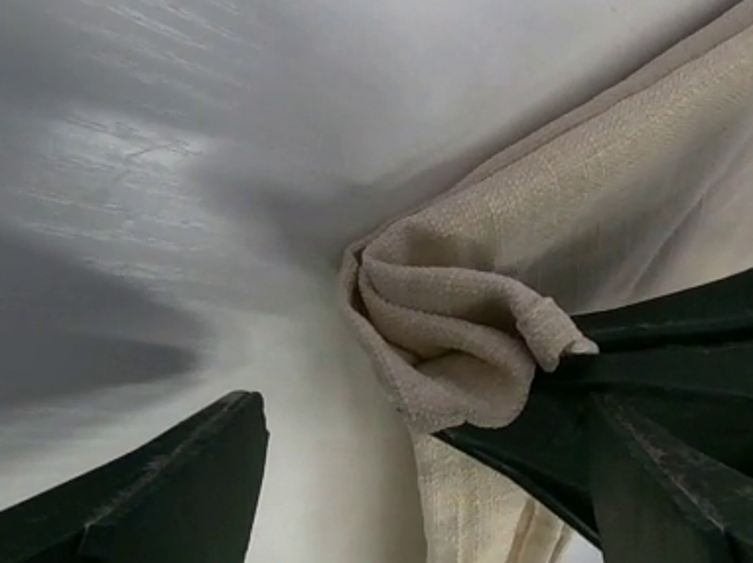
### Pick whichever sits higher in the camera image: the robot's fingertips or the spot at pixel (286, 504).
The robot's fingertips.

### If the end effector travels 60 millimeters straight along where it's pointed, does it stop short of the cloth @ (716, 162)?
Yes.

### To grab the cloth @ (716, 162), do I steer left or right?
Right.

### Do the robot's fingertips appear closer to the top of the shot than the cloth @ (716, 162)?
No.

